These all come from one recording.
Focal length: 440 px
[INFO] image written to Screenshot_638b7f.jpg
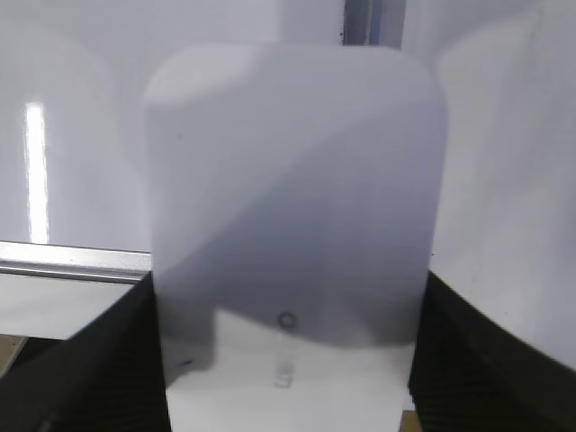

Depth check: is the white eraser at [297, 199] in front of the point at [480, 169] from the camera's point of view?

Yep.

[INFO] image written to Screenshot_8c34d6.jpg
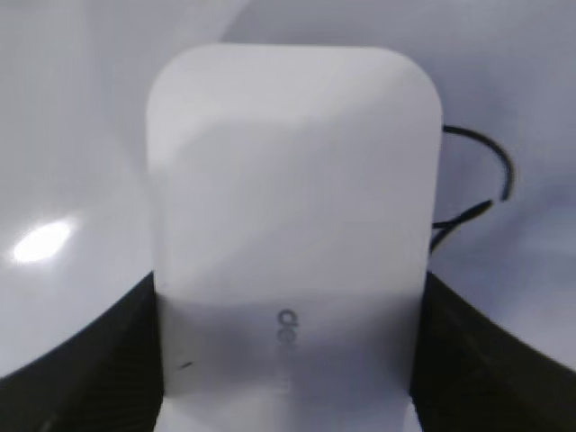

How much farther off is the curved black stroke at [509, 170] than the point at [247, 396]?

Estimated 4.2 centimetres.

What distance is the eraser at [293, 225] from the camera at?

Depth: 9.3 centimetres.

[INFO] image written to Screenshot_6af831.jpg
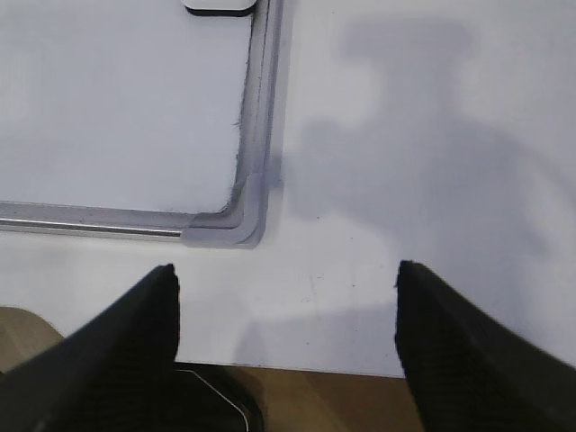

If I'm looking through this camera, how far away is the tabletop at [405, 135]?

About 31.4 centimetres.

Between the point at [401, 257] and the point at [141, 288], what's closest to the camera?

The point at [141, 288] is nearer.

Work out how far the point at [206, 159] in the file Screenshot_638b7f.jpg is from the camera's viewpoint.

It's about 9.7 centimetres away.

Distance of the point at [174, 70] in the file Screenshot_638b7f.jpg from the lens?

Around 9.3 centimetres.

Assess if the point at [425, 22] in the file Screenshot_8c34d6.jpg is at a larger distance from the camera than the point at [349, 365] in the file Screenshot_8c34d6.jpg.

Yep.

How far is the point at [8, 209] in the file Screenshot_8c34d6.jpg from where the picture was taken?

It's roughly 14.5 centimetres from the lens.

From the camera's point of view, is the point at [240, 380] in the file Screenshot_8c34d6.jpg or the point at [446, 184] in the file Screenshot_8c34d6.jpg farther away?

The point at [446, 184] in the file Screenshot_8c34d6.jpg is further away.

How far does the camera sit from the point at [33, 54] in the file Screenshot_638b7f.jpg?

The depth is 23.8 centimetres.

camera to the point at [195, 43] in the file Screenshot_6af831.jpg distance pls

It's about 33.2 centimetres away.

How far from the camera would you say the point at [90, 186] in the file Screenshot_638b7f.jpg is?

I'd estimate 25.0 centimetres.

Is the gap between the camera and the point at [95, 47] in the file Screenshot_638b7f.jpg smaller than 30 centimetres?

Yep.

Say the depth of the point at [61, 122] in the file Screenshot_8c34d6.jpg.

Roughly 13.6 centimetres.

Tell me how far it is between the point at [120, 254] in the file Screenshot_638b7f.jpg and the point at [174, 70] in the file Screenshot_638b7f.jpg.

They're about 18.2 centimetres apart.

